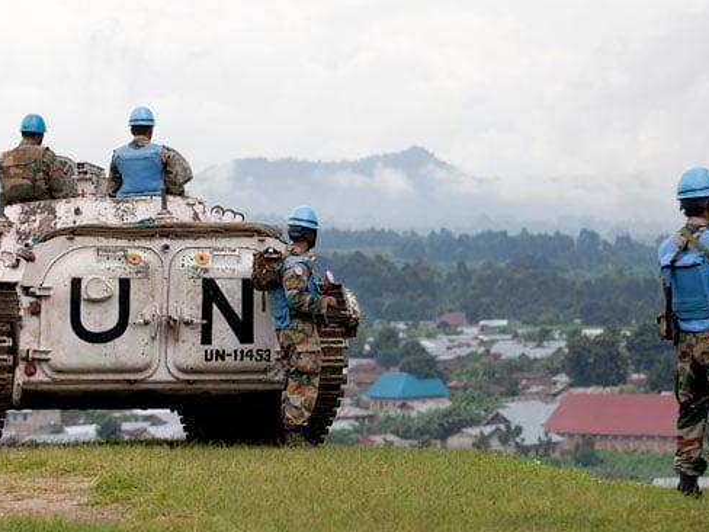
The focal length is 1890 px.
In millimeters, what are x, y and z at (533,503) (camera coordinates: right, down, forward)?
(1086, 1439, 11495)

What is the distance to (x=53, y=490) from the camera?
1236 cm

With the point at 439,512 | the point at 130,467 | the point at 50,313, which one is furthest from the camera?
the point at 50,313

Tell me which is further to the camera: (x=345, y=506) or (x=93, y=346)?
(x=93, y=346)

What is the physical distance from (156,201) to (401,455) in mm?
3646

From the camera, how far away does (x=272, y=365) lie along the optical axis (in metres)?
16.1

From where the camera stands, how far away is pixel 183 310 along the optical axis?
1586 cm

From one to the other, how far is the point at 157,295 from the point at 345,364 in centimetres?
186

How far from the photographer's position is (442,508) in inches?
438

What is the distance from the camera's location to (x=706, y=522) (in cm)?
1081

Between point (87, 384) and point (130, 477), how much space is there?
11.1 ft

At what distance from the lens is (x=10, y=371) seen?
609 inches

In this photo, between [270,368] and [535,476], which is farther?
[270,368]

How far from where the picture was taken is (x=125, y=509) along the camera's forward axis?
36.9ft

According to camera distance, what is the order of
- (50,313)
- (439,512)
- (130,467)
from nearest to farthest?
(439,512) → (130,467) → (50,313)

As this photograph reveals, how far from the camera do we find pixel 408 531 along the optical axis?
10040 mm

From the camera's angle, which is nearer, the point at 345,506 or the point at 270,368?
the point at 345,506

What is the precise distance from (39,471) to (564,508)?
409cm

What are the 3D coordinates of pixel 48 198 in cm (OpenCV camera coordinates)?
(-283, -63, 1742)

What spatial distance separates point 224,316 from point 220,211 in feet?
7.15

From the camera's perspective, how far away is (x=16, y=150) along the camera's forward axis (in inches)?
686

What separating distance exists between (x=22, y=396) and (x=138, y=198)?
2.33 meters

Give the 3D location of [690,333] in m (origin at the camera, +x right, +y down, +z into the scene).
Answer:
(2.13, 0.43, 12.02)
